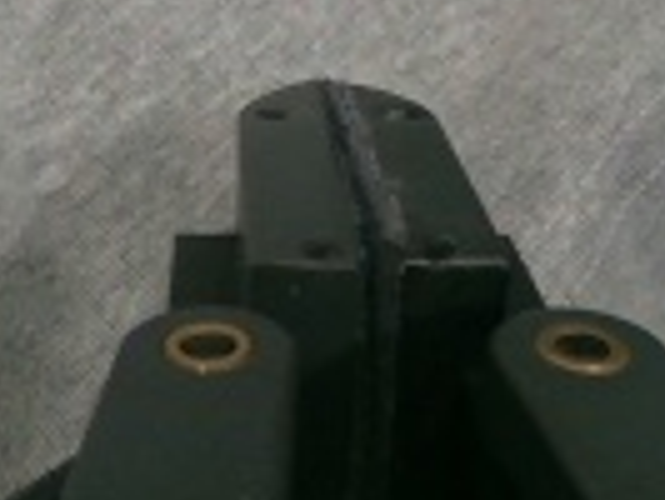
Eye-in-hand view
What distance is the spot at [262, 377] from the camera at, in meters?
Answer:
0.070m
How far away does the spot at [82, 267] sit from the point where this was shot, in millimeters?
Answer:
92mm
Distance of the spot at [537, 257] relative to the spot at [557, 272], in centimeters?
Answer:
0.3cm
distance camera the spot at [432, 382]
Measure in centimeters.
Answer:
8.1cm
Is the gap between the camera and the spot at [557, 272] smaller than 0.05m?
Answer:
no
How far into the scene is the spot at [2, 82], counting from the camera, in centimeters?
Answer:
9.5cm
